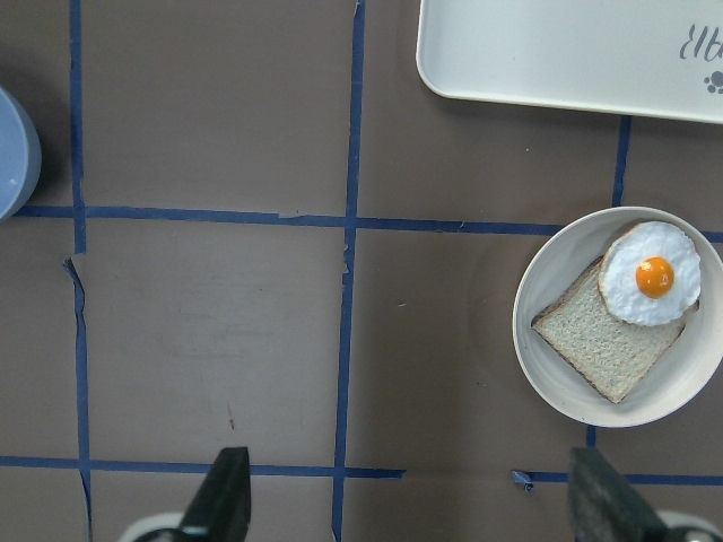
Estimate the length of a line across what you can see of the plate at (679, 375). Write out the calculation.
Physical span ≈ 20.1 cm
Edge pixels: (617, 208), (617, 426)
Span in the image = 426 - 208 = 218 px
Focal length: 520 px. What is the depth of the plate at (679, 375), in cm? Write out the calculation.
Distance = focal length * physical span / span in the image = 520 * 20.1 / 218 = 47.9 cm
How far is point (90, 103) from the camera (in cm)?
45.7
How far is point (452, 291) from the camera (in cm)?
48.7
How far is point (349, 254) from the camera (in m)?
0.480
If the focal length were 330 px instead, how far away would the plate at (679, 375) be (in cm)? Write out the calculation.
Distance = focal length * physical span / span in the image = 330 * 20.1 / 218 = 30.4 cm
